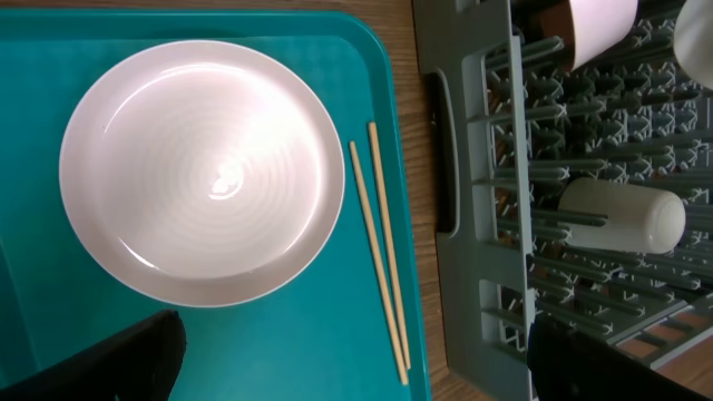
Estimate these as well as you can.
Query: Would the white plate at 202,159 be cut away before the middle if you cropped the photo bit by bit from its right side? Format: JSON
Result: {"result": "no"}
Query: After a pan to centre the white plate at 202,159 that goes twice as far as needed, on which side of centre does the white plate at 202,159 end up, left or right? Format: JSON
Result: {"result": "right"}
